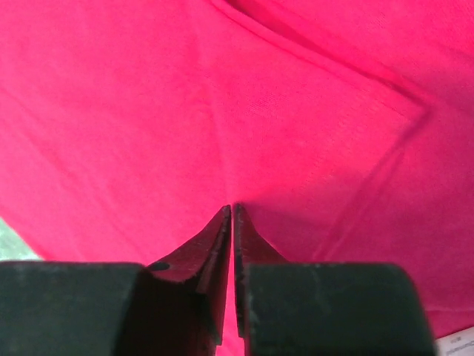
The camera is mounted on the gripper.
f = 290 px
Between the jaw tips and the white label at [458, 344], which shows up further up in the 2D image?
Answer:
the jaw tips
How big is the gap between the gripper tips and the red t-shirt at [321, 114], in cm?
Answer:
6.6
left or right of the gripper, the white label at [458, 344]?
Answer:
right
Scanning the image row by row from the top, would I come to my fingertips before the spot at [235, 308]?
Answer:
yes
